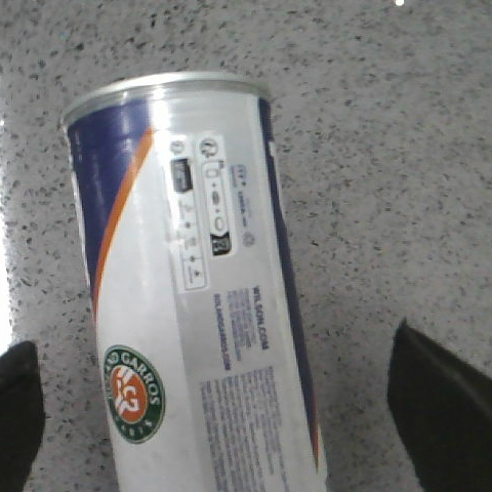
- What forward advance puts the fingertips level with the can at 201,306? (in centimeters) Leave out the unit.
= 3.5
